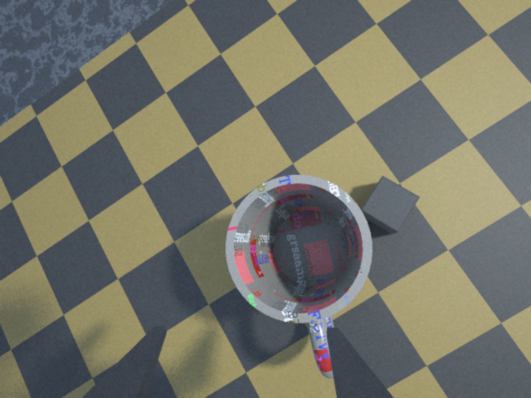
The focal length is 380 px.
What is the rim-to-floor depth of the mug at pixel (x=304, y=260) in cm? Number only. 9
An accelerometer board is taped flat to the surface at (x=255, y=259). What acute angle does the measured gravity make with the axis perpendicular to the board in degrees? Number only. 87
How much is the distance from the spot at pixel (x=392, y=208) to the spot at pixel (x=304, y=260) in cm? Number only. 7
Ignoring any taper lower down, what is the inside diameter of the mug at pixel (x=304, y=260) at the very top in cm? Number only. 6
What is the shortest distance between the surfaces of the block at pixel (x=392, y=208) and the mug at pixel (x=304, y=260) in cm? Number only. 1
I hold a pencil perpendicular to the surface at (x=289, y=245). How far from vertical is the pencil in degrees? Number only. 0
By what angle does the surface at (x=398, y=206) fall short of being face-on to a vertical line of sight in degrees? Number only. 0
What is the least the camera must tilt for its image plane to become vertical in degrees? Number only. 77
